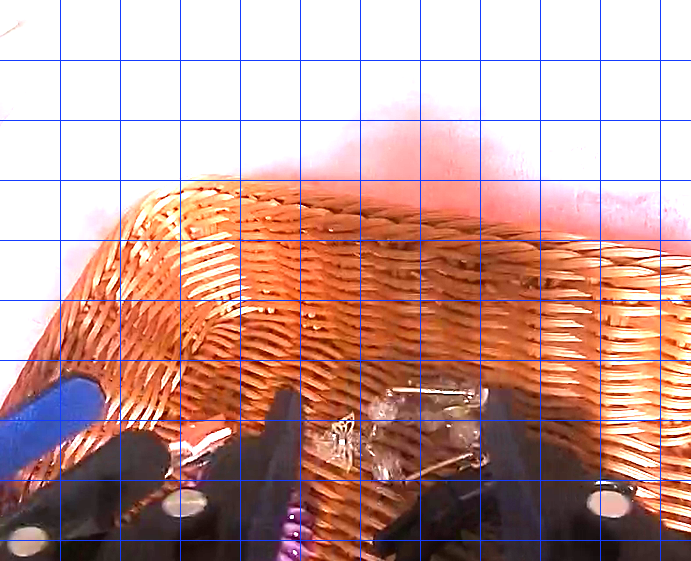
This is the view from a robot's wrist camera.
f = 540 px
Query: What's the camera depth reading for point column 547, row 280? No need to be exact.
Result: approx. 146 mm
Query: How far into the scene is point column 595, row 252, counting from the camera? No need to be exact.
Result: approx. 136 mm
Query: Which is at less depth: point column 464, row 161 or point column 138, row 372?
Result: point column 138, row 372
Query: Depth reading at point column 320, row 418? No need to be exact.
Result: approx. 190 mm
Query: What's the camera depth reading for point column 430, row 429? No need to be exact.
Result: approx. 162 mm
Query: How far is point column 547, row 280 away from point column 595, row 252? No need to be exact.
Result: approx. 17 mm
